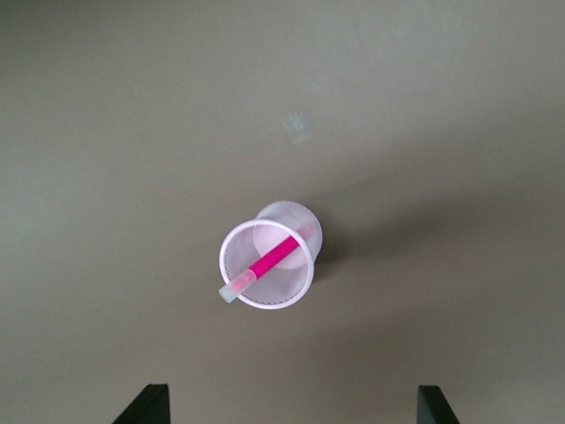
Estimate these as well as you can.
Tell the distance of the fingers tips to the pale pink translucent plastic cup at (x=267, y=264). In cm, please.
Close to 24.3 centimeters.
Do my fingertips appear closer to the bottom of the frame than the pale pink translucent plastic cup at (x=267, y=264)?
Yes.
